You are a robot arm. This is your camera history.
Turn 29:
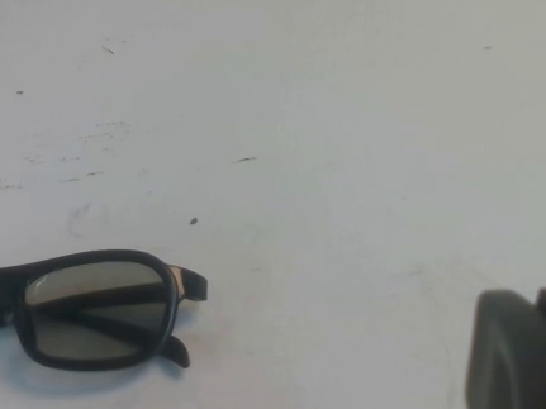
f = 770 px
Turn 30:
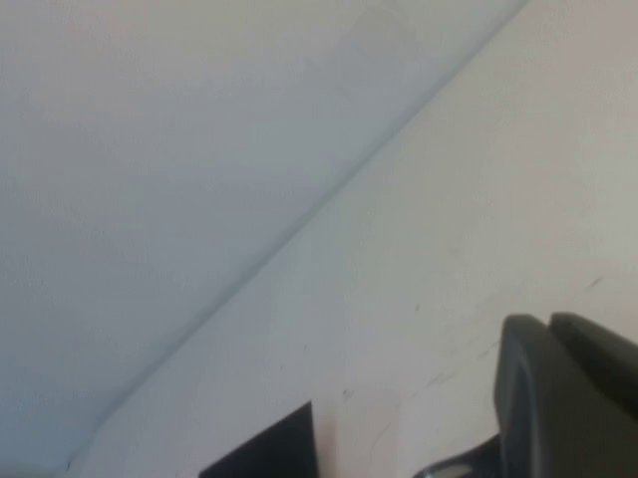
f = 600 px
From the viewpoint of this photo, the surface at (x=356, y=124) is 797 mm away.
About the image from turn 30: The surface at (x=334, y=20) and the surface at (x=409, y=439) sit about 487 mm from each other.
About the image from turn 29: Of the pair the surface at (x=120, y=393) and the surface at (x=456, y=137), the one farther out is the surface at (x=456, y=137).
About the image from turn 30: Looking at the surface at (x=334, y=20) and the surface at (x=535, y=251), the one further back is the surface at (x=334, y=20).
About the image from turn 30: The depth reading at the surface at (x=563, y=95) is 547 mm.
